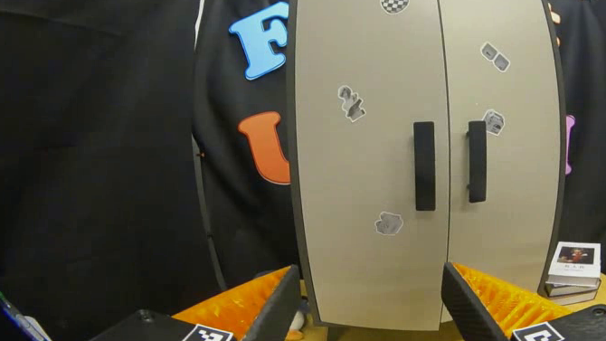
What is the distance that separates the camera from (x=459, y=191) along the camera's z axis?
350 mm

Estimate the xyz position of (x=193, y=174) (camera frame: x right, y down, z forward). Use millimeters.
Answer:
(-402, 22, 999)

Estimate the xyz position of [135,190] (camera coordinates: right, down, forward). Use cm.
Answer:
(-51.1, 7.8, 76.2)

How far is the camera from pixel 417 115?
33.7 cm

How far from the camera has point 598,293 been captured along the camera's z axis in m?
0.41

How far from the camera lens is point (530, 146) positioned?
1.104ft

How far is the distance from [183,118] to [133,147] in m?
0.24

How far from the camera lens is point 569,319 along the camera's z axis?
0.05 m

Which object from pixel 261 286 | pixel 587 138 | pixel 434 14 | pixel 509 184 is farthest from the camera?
pixel 587 138

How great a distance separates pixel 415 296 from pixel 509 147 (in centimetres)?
30.4

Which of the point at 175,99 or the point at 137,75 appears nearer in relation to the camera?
the point at 137,75

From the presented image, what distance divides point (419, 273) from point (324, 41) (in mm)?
425

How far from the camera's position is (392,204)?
0.38m

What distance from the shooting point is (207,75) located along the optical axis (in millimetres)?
988

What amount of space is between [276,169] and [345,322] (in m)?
0.67

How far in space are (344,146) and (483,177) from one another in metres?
0.20

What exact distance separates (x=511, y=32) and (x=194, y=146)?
1040 mm

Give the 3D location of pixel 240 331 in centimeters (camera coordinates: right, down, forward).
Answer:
(-2.7, 6.5, 8.8)

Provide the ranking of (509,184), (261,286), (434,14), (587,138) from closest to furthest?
1. (261,286)
2. (434,14)
3. (509,184)
4. (587,138)

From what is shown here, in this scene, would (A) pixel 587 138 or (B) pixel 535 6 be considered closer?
(B) pixel 535 6

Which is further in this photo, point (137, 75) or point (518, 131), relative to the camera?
point (137, 75)

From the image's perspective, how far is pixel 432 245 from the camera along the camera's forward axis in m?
0.37

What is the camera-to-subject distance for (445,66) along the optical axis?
31.1 centimetres
